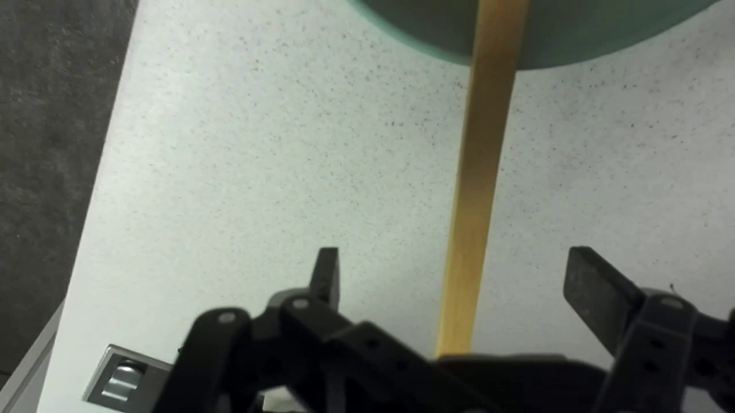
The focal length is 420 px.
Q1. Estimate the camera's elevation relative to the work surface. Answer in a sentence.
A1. The camera is 24.8 centimetres above the work surface.

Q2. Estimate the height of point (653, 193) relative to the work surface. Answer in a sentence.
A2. Measured up from the work surface, point (653, 193) is at 0.0 centimetres.

